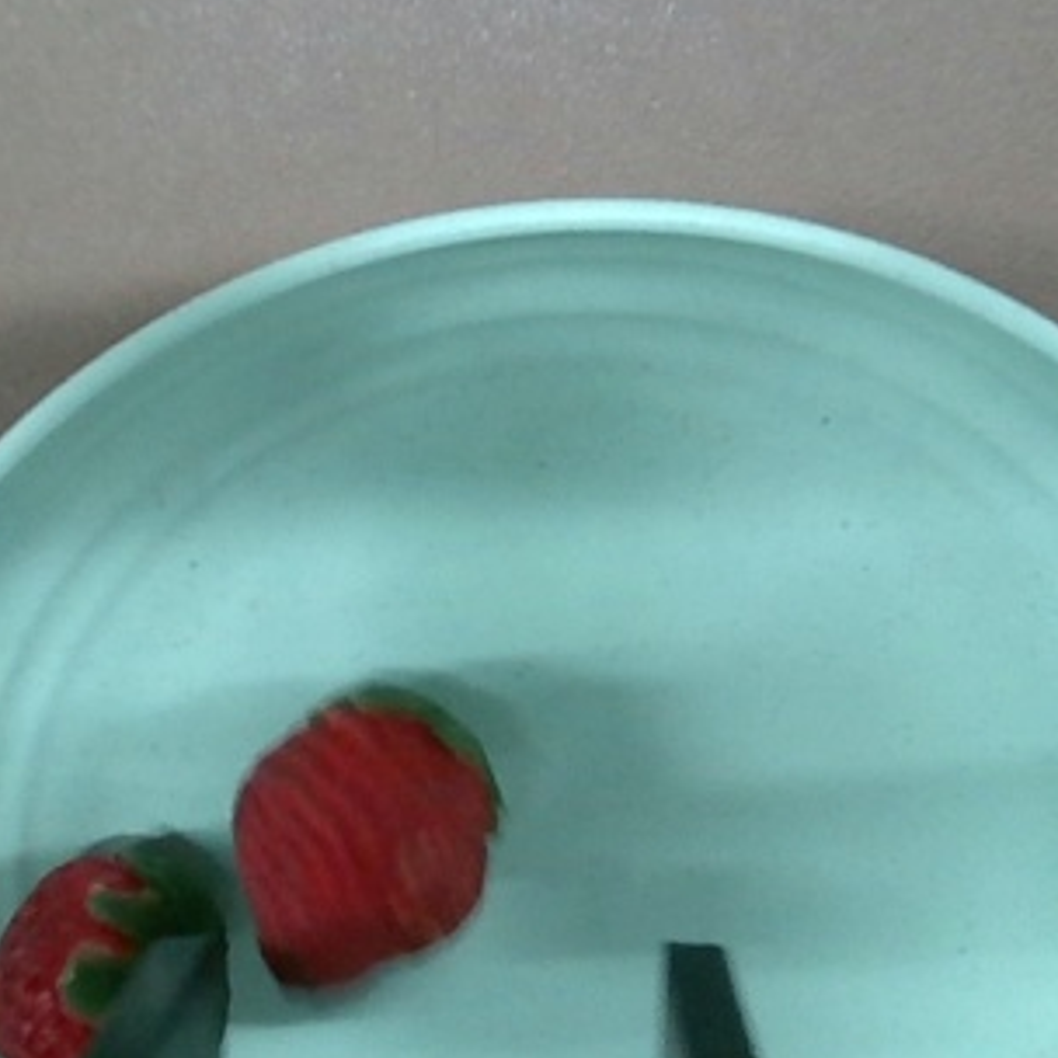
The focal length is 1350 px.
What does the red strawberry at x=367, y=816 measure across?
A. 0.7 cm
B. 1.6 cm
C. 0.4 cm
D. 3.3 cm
D. 3.3 cm
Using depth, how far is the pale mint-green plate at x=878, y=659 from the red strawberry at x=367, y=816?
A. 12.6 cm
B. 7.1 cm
B. 7.1 cm
